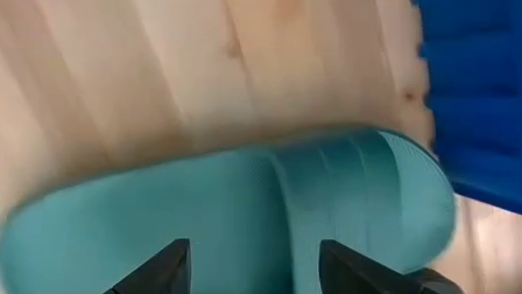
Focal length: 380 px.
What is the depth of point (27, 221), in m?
0.17
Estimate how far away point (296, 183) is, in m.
0.18
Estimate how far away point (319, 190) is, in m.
0.18
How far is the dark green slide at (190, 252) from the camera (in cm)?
20.5
